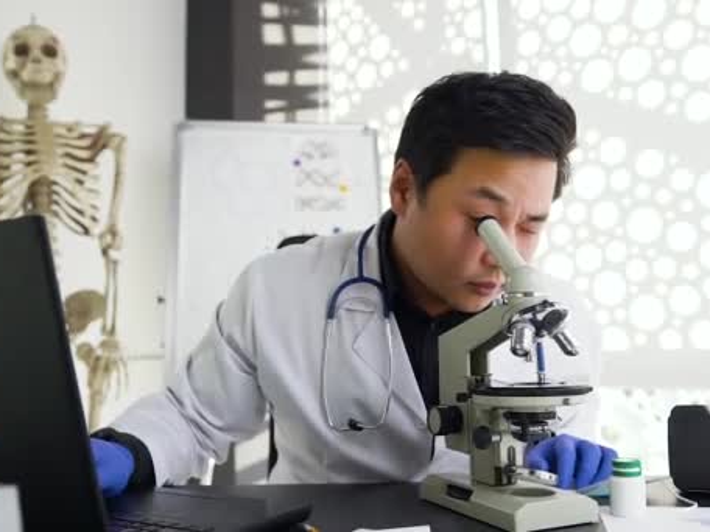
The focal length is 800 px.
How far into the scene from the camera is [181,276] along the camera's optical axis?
112 inches

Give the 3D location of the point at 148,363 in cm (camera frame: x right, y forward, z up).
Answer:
(-84, 328, -40)

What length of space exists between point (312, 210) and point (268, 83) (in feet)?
2.55

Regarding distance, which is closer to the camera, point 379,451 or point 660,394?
point 379,451

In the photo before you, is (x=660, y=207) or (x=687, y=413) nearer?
(x=687, y=413)

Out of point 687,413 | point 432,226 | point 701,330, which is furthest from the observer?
point 701,330

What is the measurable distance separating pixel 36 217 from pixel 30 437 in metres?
0.16

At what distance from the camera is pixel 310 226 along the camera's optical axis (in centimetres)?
291

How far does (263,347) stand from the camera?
157 cm

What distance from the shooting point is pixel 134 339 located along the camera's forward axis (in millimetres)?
3223

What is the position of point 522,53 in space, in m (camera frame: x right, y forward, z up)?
(0.63, 3.03, 0.80)

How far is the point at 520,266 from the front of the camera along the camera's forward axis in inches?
42.2

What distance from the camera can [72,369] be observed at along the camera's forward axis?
1.89 feet

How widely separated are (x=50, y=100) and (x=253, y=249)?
87cm

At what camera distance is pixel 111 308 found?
2936mm

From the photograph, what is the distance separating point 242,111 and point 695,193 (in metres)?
1.80

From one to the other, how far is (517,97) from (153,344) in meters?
2.25

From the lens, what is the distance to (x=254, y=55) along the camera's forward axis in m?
3.41

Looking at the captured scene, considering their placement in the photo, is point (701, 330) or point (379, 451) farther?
point (701, 330)

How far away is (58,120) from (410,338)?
2089 millimetres

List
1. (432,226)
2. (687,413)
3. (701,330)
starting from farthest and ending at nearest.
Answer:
(701,330), (432,226), (687,413)

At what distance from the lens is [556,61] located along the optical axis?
116 inches

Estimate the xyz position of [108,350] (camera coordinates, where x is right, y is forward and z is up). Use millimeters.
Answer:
(-851, 2768, -293)
